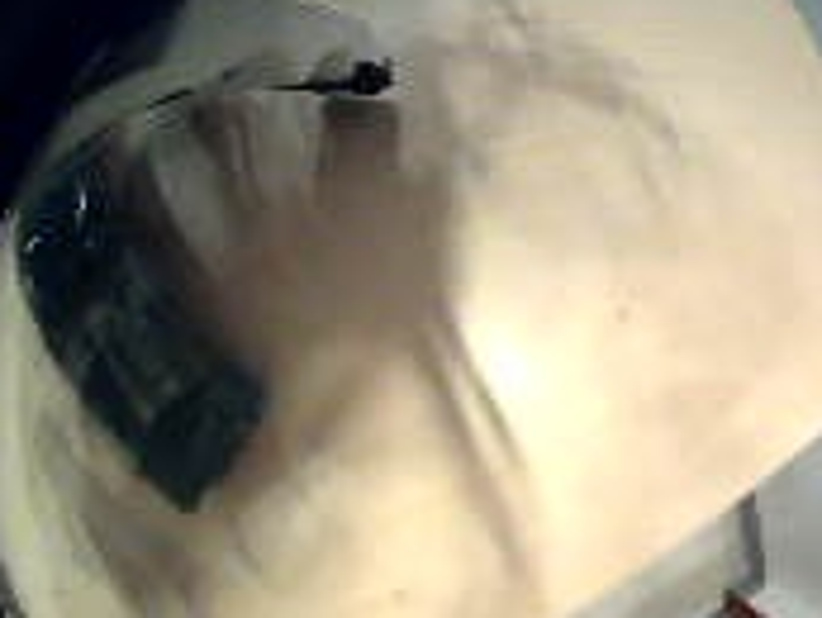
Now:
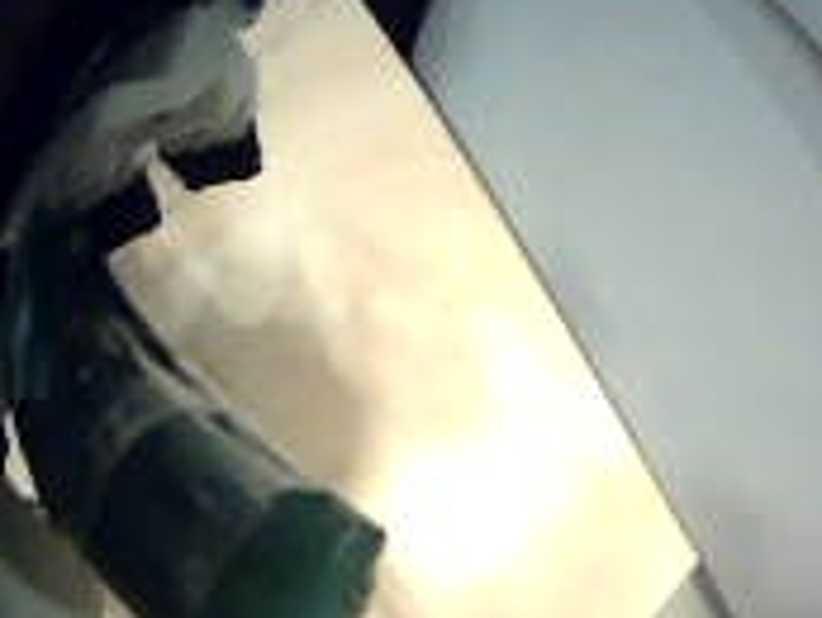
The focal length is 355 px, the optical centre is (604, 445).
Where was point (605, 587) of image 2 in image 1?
[820, 348]
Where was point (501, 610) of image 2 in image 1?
[720, 305]
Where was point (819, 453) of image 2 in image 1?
out of view
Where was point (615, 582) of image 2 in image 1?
out of view
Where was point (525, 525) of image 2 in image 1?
[769, 207]
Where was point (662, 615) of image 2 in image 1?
[696, 513]
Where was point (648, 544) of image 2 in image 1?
out of view
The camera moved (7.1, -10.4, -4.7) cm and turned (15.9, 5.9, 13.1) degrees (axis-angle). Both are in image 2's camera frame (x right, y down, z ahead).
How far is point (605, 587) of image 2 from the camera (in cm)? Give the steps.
Same point in image 1: (820, 348)
Lens distortion: too large to triangulate
Depth by eye ~ 20.2 cm
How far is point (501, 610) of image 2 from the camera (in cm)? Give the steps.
Same point in image 1: (720, 305)
Lens distortion: too large to triangulate
Depth by eye ~ 16.7 cm
